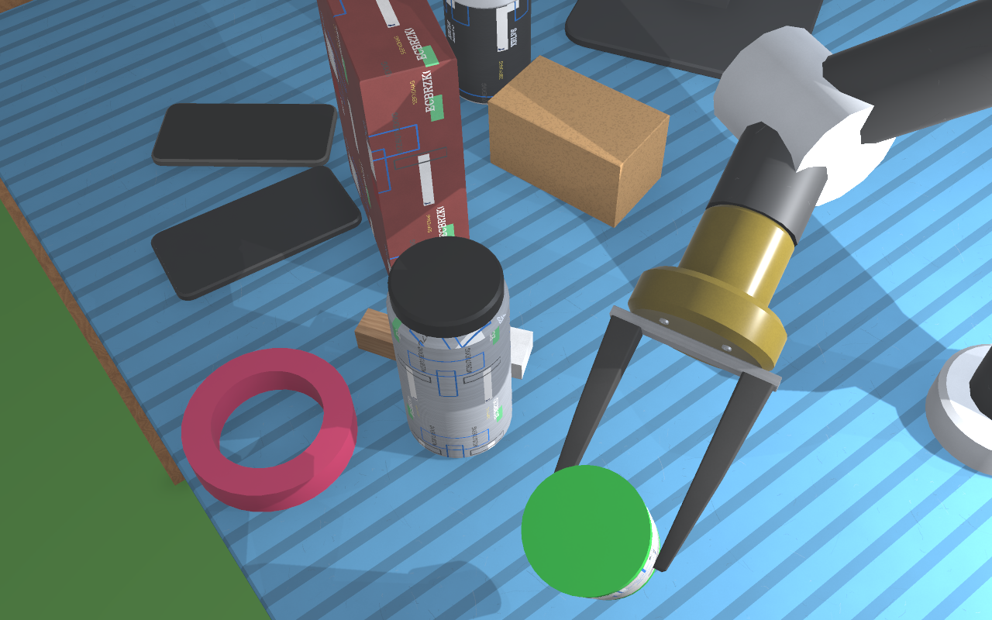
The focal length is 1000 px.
Query: Is the distance from the camera to the phone at (246,135) greater than the distance to the surface at (1,433)?
[1] No
[2] Yes
Result: [1]
Query: Is the distance from the camera to the jar at (452,344) greater than the distance to the surface at (566,332)?
[1] No
[2] Yes
Result: [1]
Query: Is the distance from the camera to the surface at (20,185) greater than the distance to the surface at (672,288)?
[1] Yes
[2] No
Result: [1]
